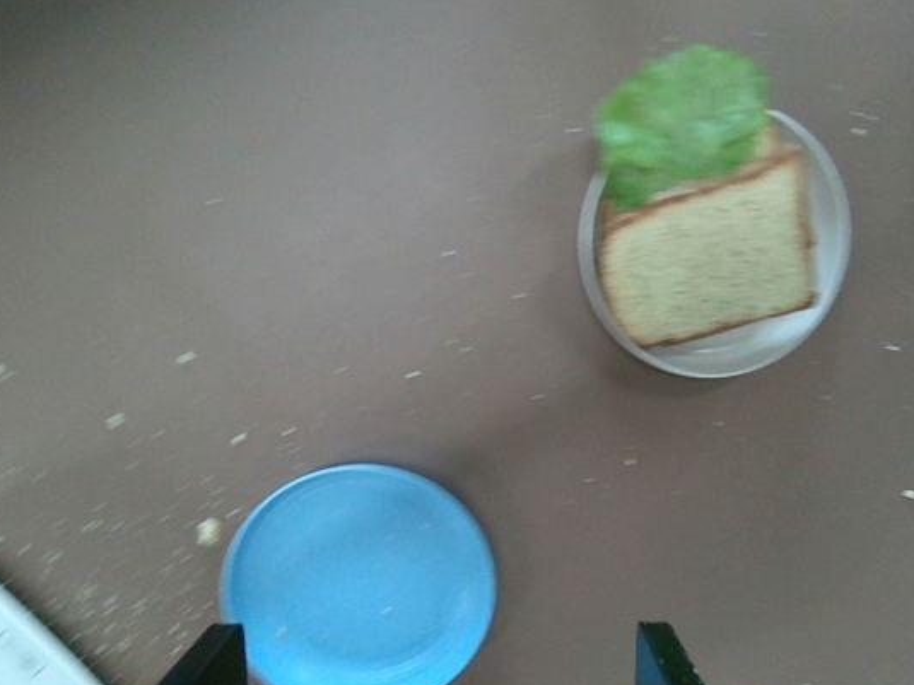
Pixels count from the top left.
Does the slice surpass 0.04 meters in width? Return a boolean.
Answer: true
Can you estimate how long the slice is? Report lengths in metres.
Answer: 0.144 meters, roughly.
Depth of the slice from the viewer? Report lengths in metres.
Answer: That's 0.455 meters.
